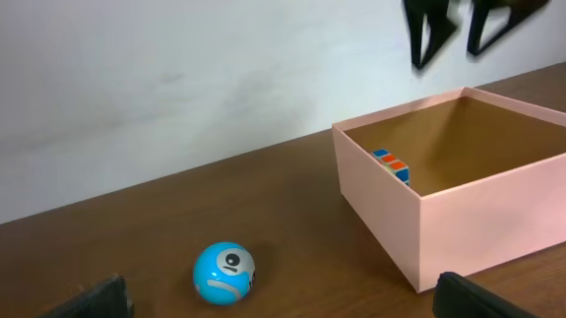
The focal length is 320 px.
Q: From the camera's view, would pushing the blue ball on its left side make it slide toward the multicoloured checkered block at 401,167?
a. yes
b. no
A: a
Q: After rotating the picture half a turn, is the multicoloured checkered block at 401,167 on the left or right of the blue ball?
a. left
b. right
A: a
Q: Suppose the image is a map with north at the bottom. Is the blue ball north of the multicoloured checkered block at 401,167?
a. yes
b. no
A: a
Q: A horizontal line sweeps down the photo from the top edge. Which of the blue ball or the multicoloured checkered block at 401,167 does it touch first?
a. the blue ball
b. the multicoloured checkered block
A: b
